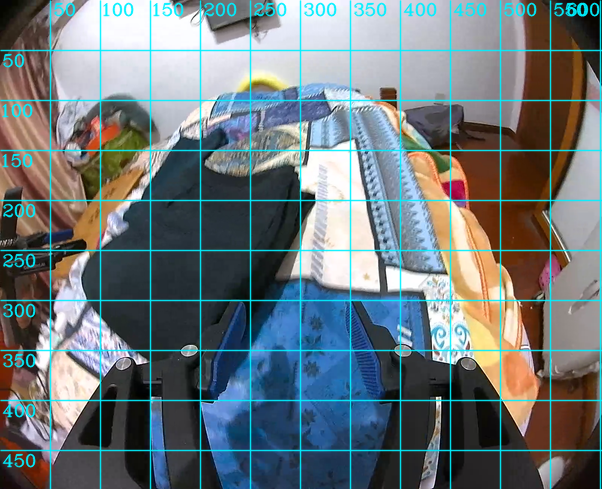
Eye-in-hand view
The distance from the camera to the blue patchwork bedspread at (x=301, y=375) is 14.5 cm.
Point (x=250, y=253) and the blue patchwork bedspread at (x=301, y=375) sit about 10.3 cm from each other.
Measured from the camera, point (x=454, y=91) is 109.4 cm away.
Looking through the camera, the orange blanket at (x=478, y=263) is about 22.0 cm away.
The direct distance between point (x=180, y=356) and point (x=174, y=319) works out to 10.2 cm.
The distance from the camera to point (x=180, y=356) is 6.9 cm.
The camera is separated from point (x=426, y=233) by 25.9 cm.
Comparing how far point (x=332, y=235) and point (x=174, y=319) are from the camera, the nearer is point (x=174, y=319).
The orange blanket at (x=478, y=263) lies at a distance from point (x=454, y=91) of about 174.3 cm.
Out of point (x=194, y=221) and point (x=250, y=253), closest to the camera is point (x=250, y=253).
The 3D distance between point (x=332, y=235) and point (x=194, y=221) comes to 14.5 cm.
